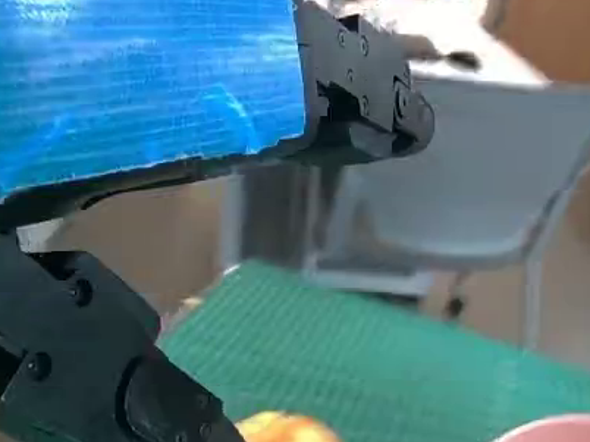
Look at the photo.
<question>Measure the straight-line distance from the spot at <358, 282> to the spot at <543, 292>. (in cm) Number only.</question>
<answer>77.0</answer>
<question>which of the spot at <556, 322> and the spot at <487, 414> does the camera see from farther away</question>
<answer>spot at <556, 322></answer>
<question>Along the viewing direction, how far away is the spot at <543, 292>, in cm? Number only.</question>
<answer>177.3</answer>
